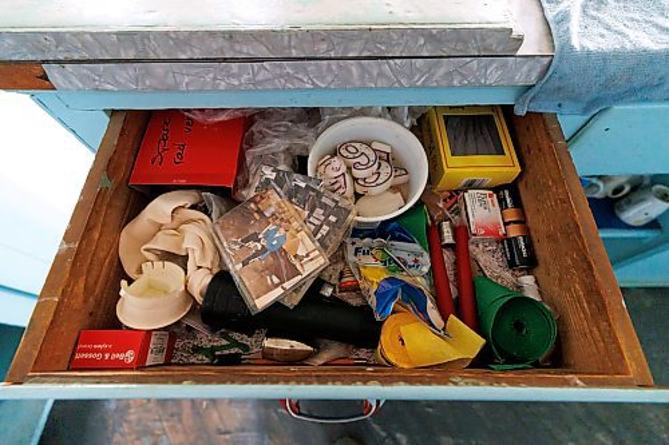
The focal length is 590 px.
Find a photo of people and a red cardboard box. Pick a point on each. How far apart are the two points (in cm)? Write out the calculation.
Photo of people: at (268, 247), depth ≈ 51.8 cm
Red cardboard box: at (187, 151), depth ≈ 56.6 cm
Difference across the image ≈ 12.3 cm
Depth difference = 56.6 − 51.8 = 4.8 cm
Straight-line distance = √(difference across the image² + depth difference²) = √(12.3² + 4.8²) = 13.2 cm
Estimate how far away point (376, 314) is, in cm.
50.2
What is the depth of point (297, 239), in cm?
52.1
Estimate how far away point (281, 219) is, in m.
0.532
